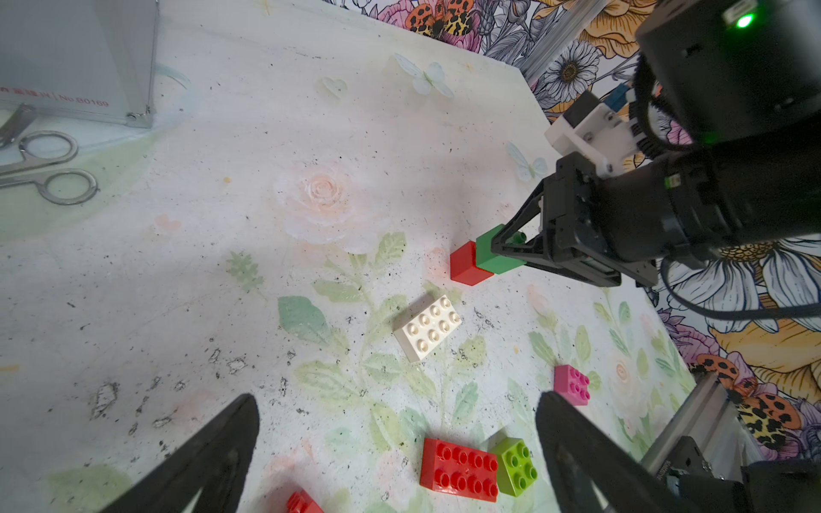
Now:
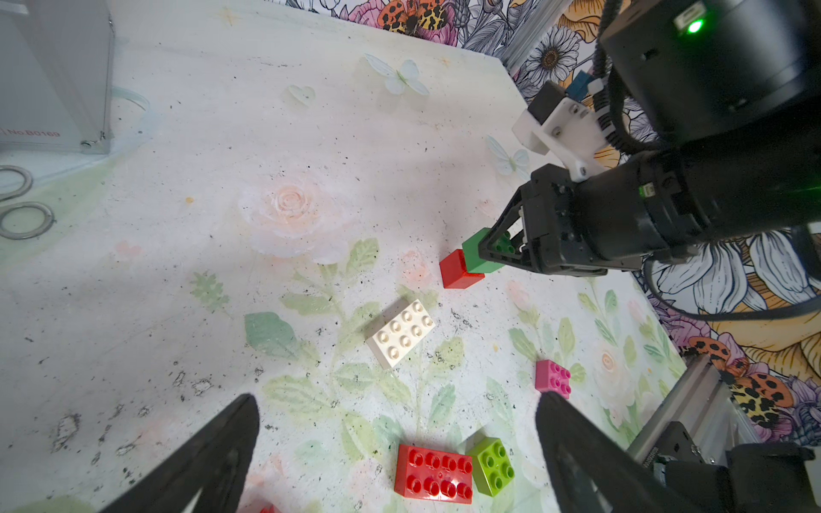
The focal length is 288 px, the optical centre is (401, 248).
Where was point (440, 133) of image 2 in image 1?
[464, 135]
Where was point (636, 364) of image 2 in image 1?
[649, 376]
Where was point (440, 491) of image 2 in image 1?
[467, 487]
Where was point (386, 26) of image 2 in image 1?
[413, 28]
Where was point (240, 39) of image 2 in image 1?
[277, 28]
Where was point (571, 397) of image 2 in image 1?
[589, 404]
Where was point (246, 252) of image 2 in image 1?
[280, 236]
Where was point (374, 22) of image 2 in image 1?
[402, 23]
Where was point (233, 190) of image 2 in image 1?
[269, 174]
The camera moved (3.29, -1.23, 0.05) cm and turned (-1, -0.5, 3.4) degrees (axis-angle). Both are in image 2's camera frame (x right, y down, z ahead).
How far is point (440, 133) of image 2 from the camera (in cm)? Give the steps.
Match in image 1: (464, 135)
Lens distortion: small
Corrected for the turn = (464, 135) rotated by (1, 0.5, -3.4) degrees = (460, 125)
Disparity in x = 460 - 440 = 20 px
Pixels from centre = 460 - 401 = 59 px
Depth = (focal length · move right - pixels from centre · move ahead) / disparity = (288 · 3.29 - 59 · 0.05) / 20 = (947.52 - 2.95) / 20 = 944.57 / 20 = 47.2 cm
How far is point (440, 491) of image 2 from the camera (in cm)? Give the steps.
Match in image 1: (467, 487)
Lens distortion: small, but non-square pixels can throw off triangulation
Estimated depth ≈ 23.2 cm
